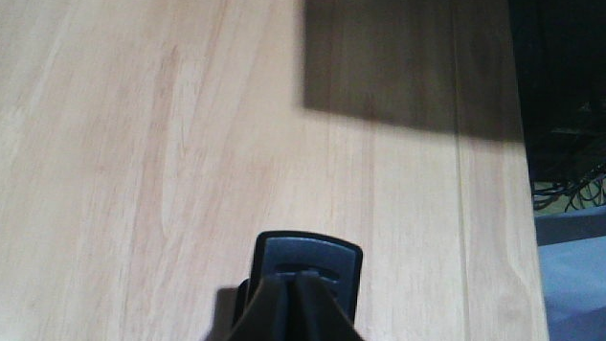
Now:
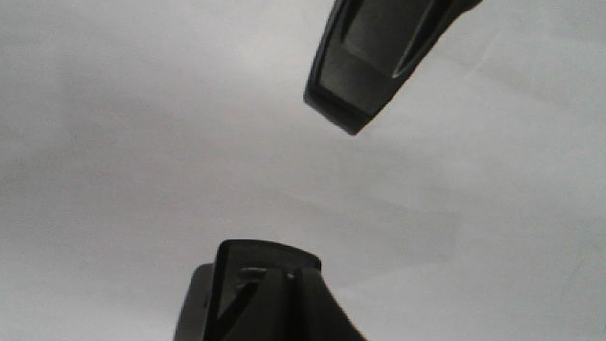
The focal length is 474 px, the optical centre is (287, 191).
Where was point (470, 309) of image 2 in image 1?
[484, 287]
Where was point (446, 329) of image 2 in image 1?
[460, 305]
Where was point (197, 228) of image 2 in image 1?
[239, 224]
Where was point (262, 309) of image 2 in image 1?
on the gripper
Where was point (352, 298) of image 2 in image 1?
[373, 279]
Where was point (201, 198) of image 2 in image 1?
[242, 199]
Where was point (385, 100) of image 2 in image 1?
moved
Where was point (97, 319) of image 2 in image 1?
[164, 298]
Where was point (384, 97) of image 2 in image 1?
moved
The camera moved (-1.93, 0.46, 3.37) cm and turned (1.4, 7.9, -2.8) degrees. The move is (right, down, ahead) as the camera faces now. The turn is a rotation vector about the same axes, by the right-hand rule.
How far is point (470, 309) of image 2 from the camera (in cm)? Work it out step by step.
Same point in image 1: (484, 287)
Lens distortion: small
Without the rotation = (484, 287) rotated by (-1.4, -7.9, 2.8) degrees = (407, 302)
Parallax in x = 407 − 470 = -63 px
Pixels from centre = 407 − 287 = 120 px
Depth = (focal length × move right − pixels from centre × move ahead) / parallax = (474 × (-1.93) − 120 × 3.37) / (-63) = (-914.82 − 404.4) / (-63) = -1319.22 / (-63) = 20.9 cm
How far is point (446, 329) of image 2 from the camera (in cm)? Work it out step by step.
Same point in image 1: (460, 305)
Lens distortion: small
Without the rotation = (460, 305) rotated by (-1.4, -7.9, 2.8) degrees = (384, 319)
Parallax in x = 384 − 446 = -62 px
Pixels from centre = 384 − 287 = 97 px
Depth = (focal length × move right − pixels from centre × move ahead) / parallax = (474 × (-1.93) − 97 × 3.37) / (-62) = (-914.82 − 326.89) / (-62) = -1241.71 / (-62) = 20.0 cm
